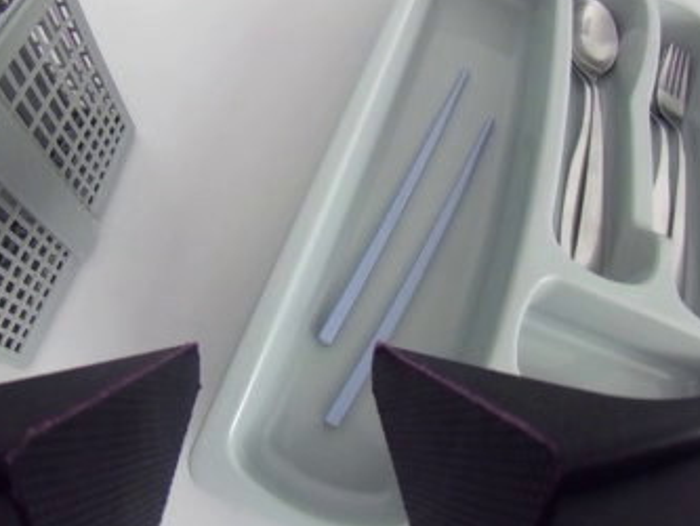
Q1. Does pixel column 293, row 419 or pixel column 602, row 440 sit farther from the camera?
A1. pixel column 293, row 419

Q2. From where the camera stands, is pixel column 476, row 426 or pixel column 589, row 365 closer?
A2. pixel column 476, row 426

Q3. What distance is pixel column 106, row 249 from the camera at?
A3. 21.0 centimeters

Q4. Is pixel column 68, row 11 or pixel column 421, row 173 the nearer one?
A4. pixel column 68, row 11

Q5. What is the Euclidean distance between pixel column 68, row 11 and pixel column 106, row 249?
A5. 11.5 centimeters

